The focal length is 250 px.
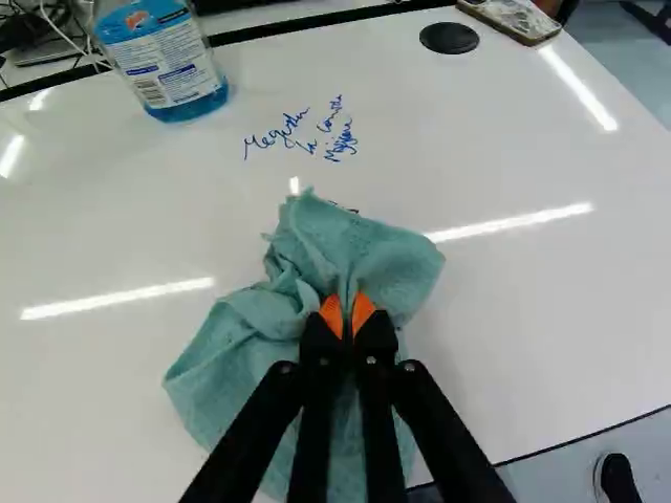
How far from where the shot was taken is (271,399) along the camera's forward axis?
0.11 meters

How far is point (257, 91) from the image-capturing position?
349mm

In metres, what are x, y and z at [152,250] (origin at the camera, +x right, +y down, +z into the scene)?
(-0.196, -0.009, 0.253)

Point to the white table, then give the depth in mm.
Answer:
(545, 304), 214 mm

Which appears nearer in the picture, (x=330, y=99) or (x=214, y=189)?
(x=214, y=189)

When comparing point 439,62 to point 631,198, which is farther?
point 439,62

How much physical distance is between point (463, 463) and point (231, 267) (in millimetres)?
227

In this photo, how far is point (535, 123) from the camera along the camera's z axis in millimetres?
301

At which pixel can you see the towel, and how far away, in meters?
(235, 351), 0.181 meters

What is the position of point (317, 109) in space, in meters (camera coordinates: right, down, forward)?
(-0.037, -0.199, 0.329)

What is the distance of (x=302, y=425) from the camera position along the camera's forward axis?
98mm

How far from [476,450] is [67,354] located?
31.9cm

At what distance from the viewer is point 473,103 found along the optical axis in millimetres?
320

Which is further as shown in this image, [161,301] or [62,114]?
[62,114]

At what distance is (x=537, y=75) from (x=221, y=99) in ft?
1.42

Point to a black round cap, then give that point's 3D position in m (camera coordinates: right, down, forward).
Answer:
[450, 37], at (0.162, -0.344, 0.379)

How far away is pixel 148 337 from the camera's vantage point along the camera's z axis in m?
0.22

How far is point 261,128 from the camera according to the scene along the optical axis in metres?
0.32

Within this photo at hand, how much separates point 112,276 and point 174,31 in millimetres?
262

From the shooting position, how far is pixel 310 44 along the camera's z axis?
1.279 ft
